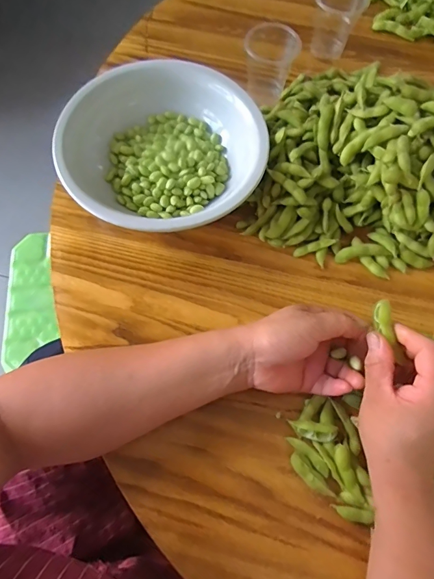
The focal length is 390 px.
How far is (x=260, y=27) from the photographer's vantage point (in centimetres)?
45.1

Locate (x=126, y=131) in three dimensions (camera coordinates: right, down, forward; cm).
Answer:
(-11.0, -19.2, 47.5)

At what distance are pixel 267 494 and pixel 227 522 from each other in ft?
0.139

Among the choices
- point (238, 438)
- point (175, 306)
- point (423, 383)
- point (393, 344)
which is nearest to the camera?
point (423, 383)

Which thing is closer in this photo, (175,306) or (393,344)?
(393,344)

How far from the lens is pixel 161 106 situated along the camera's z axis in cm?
47.8

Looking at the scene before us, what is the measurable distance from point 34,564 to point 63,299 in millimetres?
239

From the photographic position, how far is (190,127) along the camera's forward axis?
1.582ft

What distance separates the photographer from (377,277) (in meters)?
0.429

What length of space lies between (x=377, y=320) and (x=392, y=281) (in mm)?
127

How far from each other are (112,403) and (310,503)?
0.197 metres

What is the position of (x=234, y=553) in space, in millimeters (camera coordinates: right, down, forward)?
(15, 226, 338)

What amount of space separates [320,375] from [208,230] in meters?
0.201

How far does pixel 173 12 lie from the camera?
1.931 feet

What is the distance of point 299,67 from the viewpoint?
1.887 ft

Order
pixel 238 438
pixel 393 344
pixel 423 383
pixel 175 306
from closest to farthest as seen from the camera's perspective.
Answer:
pixel 423 383, pixel 393 344, pixel 238 438, pixel 175 306

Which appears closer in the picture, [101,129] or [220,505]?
[220,505]

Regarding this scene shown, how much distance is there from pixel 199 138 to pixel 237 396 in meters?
0.305

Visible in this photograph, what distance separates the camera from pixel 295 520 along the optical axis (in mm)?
347

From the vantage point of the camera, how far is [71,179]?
1.339 ft

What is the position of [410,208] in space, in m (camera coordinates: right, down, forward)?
(0.200, -0.084, 0.405)

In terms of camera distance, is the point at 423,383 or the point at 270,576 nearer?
the point at 423,383

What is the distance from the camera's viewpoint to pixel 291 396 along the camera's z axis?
15.28 inches
